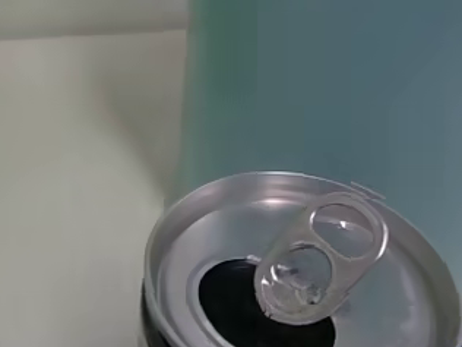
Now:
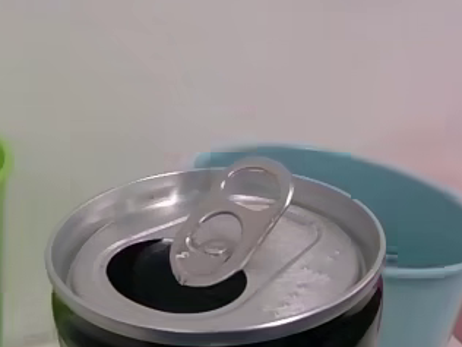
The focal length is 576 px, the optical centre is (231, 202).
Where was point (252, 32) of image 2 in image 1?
out of view
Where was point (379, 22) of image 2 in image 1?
out of view
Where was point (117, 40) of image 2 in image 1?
out of view
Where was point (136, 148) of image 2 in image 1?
out of view
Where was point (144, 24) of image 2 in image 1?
out of view
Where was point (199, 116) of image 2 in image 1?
out of view
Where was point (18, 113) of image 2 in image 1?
out of view
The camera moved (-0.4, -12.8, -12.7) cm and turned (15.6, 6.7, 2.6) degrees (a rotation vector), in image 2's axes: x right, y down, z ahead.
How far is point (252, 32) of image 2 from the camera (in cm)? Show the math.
Same point in image 1: out of view, so can't triangulate
Depth ≈ 48.5 cm
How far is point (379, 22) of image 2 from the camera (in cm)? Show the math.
Same point in image 1: out of view, so can't triangulate
Depth ≈ 54.8 cm
